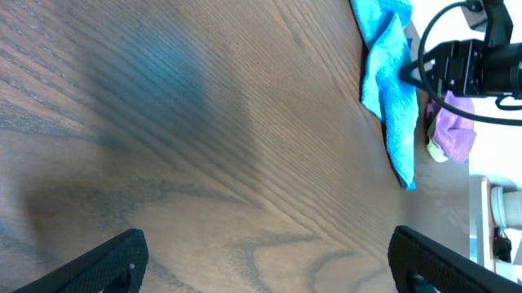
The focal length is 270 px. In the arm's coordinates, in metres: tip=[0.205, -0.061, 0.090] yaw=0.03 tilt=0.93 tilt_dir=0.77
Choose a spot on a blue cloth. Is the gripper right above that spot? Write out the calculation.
Blue cloth: pixel (383, 15)
Going straight down, the gripper lands at: (148, 211)
Offset right in the picture ≈ 0.320 m
Offset up in the picture ≈ 0.269 m
Picture right, in the arm's axes = (cos(yaw), sin(yaw)) = (cos(0.03), sin(0.03)) = (1.000, 0.030)
Picture up, in the arm's axes = (-sin(yaw), cos(yaw)) = (-0.030, 1.000)
Move = offset right * picture right + offset up * picture up = 0.320 * (1.000, 0.030) + 0.269 * (-0.030, 1.000) = (0.312, 0.279) m
Target = tip + move = (0.205, -0.061) + (0.312, 0.279) = (0.517, 0.218) m
Length of the move = sqrt(0.312^2 + 0.279^2) = 0.419 m
Lined up (within 0.02 m)? 0.419 >= 0.02, so no
